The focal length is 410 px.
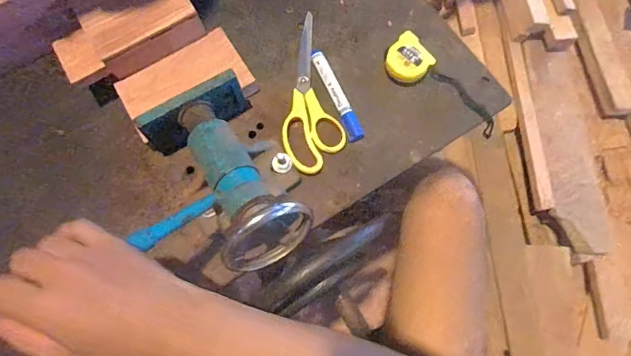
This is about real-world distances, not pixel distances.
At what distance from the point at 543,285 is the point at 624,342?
0.25 m

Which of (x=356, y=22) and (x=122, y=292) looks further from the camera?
(x=356, y=22)

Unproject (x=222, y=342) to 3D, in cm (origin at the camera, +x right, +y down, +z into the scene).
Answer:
(-7.1, 12.5, 32.8)

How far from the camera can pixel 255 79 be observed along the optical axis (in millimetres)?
544

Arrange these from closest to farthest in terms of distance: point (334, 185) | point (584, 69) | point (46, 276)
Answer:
point (46, 276) → point (334, 185) → point (584, 69)

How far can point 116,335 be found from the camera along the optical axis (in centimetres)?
31.0

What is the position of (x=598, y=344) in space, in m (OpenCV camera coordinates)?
(0.687, 0.400, 1.016)

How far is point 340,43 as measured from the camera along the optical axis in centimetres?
56.6

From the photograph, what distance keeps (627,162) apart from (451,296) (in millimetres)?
978

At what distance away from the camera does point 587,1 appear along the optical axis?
124.3cm

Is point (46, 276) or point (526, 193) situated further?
point (526, 193)

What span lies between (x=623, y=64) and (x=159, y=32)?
4.247ft

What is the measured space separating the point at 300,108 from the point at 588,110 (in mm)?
1016

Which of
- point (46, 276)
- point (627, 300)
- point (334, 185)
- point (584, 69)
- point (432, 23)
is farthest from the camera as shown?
point (584, 69)

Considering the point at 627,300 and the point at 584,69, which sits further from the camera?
the point at 584,69

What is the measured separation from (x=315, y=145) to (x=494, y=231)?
2.444ft

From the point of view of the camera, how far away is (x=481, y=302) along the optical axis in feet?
3.47

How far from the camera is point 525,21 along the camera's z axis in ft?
3.74

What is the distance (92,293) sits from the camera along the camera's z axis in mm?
305

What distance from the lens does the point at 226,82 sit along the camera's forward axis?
0.48 m

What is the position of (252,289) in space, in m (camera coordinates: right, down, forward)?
(-0.073, 0.129, 0.497)

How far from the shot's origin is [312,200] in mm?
501

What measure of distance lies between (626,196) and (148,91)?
48.81 inches
